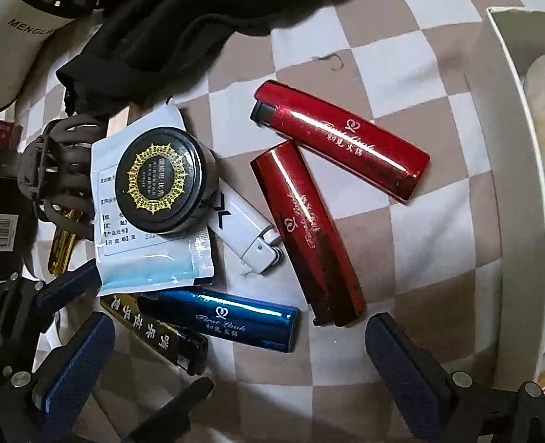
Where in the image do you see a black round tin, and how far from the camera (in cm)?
(159, 185), 12.3 cm

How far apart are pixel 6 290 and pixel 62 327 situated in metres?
0.071

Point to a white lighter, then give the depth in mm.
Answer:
(245, 229), 133 mm

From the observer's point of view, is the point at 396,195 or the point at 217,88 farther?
the point at 217,88

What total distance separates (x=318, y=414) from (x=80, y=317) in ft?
0.596

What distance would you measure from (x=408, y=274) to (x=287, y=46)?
0.120 m

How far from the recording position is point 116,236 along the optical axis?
14.1 cm

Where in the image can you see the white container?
(516, 147)

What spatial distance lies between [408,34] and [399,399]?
0.499 feet

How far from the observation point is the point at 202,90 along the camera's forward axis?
149 mm

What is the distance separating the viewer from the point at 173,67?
5.65 inches

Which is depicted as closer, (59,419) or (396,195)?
(59,419)

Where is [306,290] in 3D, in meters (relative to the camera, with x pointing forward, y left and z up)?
(0.124, -0.014, -0.029)

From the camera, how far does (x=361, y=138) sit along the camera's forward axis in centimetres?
11.5

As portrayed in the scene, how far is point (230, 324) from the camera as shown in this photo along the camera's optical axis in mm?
131

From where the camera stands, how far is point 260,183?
13.2 cm

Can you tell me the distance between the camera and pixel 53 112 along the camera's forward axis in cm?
21.1

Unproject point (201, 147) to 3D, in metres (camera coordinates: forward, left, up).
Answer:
(0.124, 0.030, 0.032)

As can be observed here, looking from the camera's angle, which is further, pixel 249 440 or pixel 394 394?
pixel 249 440

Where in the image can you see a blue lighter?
[223,319]

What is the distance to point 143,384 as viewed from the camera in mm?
163
